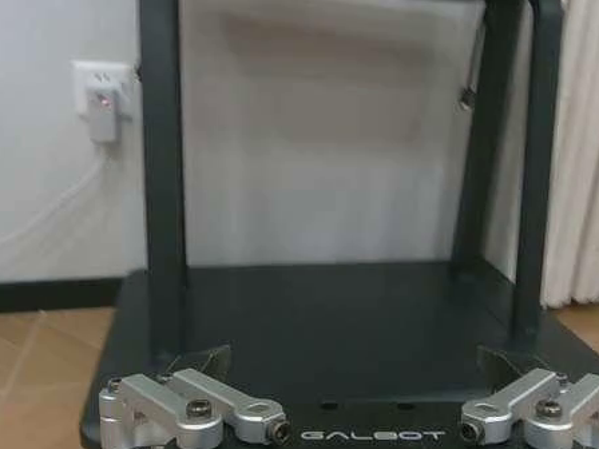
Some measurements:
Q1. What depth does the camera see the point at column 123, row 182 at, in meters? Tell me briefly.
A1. It's roughly 0.930 m from the lens.

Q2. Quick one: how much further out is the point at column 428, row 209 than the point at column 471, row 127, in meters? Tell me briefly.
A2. 0.171 m farther.

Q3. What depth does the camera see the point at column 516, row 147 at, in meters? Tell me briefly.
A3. The camera is 0.929 m from the point at column 516, row 147.

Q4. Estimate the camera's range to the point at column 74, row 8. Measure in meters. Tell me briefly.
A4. It's about 0.825 m away.

